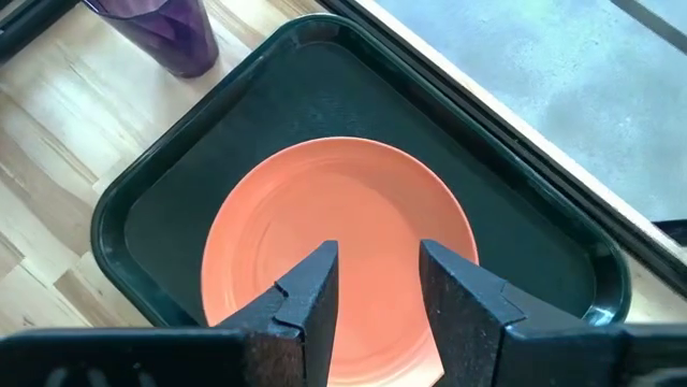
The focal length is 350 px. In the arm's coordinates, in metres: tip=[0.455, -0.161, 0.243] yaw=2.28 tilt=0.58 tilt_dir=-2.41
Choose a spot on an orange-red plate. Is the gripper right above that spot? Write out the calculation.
Orange-red plate: at (341, 189)
Where the gripper would land: (363, 266)
Offset right in the picture: about -0.023 m
Offset up in the picture: about 0.076 m
Picture right, in the arm's axes = (cos(yaw), sin(yaw)) = (cos(2.28), sin(2.28)) = (-0.651, 0.759)
Picture up, in the arm's axes = (-sin(yaw), cos(yaw)) = (-0.759, -0.651)
Move = offset right * picture right + offset up * picture up = -0.023 * (-0.651, 0.759) + 0.076 * (-0.759, -0.651) = (-0.043, -0.067) m
Target = tip + move = (0.455, -0.161) + (-0.043, -0.067) = (0.412, -0.228) m
Distance to move = sqrt((-0.043)^2 + (-0.067)^2) = 0.080 m
Lined up (within 0.02 m)? 0.080 >= 0.02, so no
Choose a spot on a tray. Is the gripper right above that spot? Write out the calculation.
Tray: at (320, 85)
Where the gripper would land: (363, 266)
Offset right in the picture: about -0.048 m
Offset up in the picture: about 0.194 m
Picture right, in the arm's axes = (cos(yaw), sin(yaw)) = (cos(2.28), sin(2.28)) = (-0.651, 0.759)
Picture up, in the arm's axes = (-sin(yaw), cos(yaw)) = (-0.759, -0.651)
Move = offset right * picture right + offset up * picture up = -0.048 * (-0.651, 0.759) + 0.194 * (-0.759, -0.651) = (-0.116, -0.163) m
Target = tip + move = (0.455, -0.161) + (-0.116, -0.163) = (0.339, -0.324) m
Distance to move = sqrt((-0.116)^2 + (-0.163)^2) = 0.200 m
Lined up (within 0.02 m)? 0.200 >= 0.02, so no
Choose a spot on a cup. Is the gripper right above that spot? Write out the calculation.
Cup: at (165, 25)
Where the gripper would land: (363, 266)
Offset right in the picture: about -0.170 m
Offset up in the picture: about 0.198 m
Picture right, in the arm's axes = (cos(yaw), sin(yaw)) = (cos(2.28), sin(2.28)) = (-0.651, 0.759)
Picture up, in the arm's axes = (-sin(yaw), cos(yaw)) = (-0.759, -0.651)
Move = offset right * picture right + offset up * picture up = -0.170 * (-0.651, 0.759) + 0.198 * (-0.759, -0.651) = (-0.040, -0.258) m
Target = tip + move = (0.455, -0.161) + (-0.040, -0.258) = (0.415, -0.419) m
Distance to move = sqrt((-0.040)^2 + (-0.258)^2) = 0.261 m
Lined up (within 0.02 m)? 0.261 >= 0.02, so no
